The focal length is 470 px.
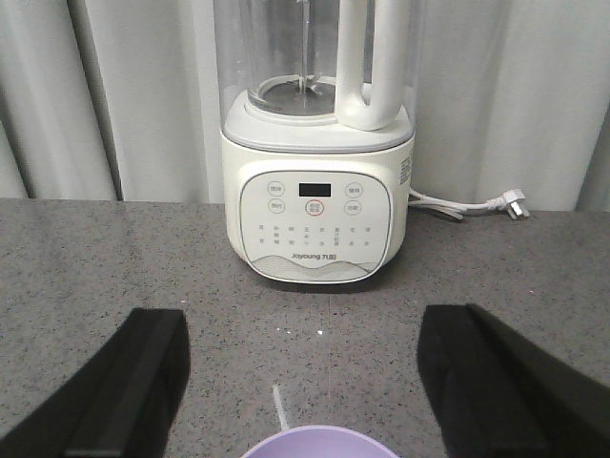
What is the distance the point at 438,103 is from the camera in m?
0.592

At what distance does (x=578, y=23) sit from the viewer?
0.540 m

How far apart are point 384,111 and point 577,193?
1.191ft

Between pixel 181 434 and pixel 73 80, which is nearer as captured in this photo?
pixel 181 434

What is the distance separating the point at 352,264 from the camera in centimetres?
48.0

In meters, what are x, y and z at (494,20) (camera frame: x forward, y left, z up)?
(0.553, -0.219, 0.224)

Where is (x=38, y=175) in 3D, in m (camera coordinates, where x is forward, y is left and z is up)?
(0.683, 0.384, 0.055)

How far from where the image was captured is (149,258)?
1.860ft

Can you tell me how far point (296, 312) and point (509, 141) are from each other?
14.22 inches

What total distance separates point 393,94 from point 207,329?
287 mm

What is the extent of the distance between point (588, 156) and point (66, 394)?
0.675m

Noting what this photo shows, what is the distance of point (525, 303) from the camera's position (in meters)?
0.497

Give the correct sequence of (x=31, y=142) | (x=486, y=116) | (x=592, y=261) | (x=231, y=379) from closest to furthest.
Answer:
1. (x=231, y=379)
2. (x=592, y=261)
3. (x=486, y=116)
4. (x=31, y=142)

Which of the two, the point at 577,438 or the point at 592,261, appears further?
the point at 592,261

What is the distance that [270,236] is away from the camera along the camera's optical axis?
469 mm

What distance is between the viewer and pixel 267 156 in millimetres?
433

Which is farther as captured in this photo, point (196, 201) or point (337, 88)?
point (196, 201)

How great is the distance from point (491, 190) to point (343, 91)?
304mm

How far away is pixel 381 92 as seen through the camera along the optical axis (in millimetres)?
425

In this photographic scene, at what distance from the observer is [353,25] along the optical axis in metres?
0.425

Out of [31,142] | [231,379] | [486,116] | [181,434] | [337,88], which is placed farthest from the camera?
[31,142]

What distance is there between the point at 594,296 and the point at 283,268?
0.332 m

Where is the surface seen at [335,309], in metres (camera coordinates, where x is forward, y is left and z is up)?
(0.490, -0.031, -0.100)
